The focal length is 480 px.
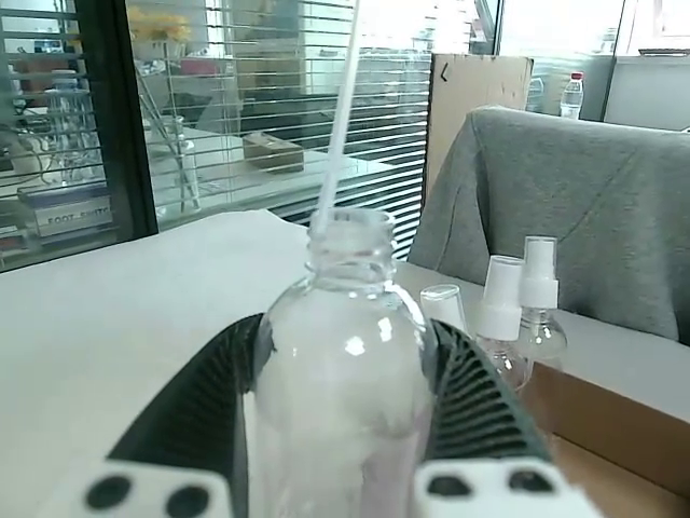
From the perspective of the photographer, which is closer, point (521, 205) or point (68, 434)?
point (68, 434)

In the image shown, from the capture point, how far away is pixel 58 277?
0.572 meters

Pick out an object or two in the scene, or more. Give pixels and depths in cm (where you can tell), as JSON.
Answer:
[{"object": "box", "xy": [616, 421], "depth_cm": 32.8}, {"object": "clear bottle", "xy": [346, 410]}]

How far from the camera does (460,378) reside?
0.346ft

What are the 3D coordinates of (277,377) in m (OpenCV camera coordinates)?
(-0.018, 0.027, 0.112)

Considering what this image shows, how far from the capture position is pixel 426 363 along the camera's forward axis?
116mm

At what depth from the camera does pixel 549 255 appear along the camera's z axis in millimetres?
293

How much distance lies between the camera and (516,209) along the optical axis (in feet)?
1.770

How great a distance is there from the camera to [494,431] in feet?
0.294

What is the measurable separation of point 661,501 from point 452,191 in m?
0.376

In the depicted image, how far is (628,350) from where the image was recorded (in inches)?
18.40

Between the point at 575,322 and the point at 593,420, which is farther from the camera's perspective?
the point at 575,322

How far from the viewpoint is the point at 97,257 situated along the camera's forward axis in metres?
0.627

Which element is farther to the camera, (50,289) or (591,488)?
(50,289)

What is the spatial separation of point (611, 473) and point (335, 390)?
30.2 centimetres

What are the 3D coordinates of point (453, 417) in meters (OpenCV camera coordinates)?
(0.019, 0.031, 0.095)

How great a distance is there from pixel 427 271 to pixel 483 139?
19.0 centimetres

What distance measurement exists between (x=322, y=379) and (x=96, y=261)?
1.970 feet
